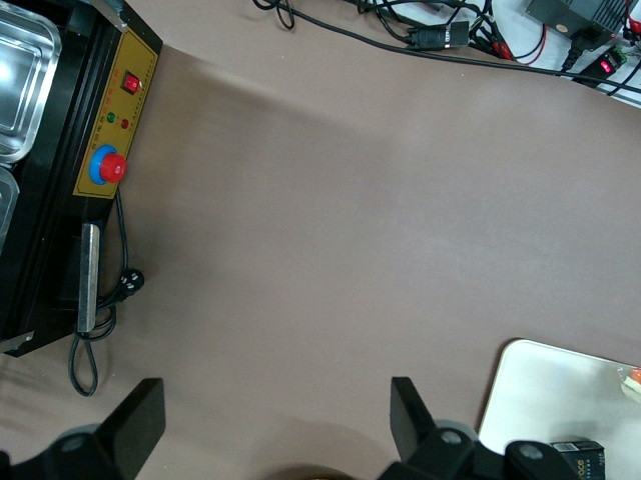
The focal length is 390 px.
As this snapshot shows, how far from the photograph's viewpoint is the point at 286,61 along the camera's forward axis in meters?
0.560

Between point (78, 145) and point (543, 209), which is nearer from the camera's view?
point (78, 145)

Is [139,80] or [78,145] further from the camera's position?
[139,80]

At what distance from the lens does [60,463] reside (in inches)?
3.48

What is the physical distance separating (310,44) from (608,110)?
456 mm

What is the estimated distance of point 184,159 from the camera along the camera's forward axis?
0.564 meters

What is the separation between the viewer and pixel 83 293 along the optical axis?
1.511 feet

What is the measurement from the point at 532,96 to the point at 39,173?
25.50 inches

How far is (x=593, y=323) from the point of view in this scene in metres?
0.603

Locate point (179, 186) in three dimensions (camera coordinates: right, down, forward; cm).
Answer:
(-21.0, -8.6, 56.7)

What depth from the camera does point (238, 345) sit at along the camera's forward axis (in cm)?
58.9

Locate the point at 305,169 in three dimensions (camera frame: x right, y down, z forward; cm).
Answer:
(-2.6, -11.2, 57.3)

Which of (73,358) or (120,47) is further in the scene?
(73,358)

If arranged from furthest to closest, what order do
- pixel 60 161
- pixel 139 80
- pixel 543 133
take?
1. pixel 543 133
2. pixel 139 80
3. pixel 60 161

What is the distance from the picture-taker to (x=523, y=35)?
1.874ft

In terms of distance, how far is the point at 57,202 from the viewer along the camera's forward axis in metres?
0.417

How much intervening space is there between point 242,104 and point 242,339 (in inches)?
13.75

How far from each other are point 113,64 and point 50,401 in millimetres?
501

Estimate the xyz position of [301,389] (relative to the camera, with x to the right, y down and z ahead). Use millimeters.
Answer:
(-33, 223, 597)

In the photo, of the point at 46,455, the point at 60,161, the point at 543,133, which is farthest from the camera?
the point at 543,133

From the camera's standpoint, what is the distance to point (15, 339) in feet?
1.384

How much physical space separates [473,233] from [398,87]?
244 millimetres

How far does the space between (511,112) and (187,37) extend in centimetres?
48.6
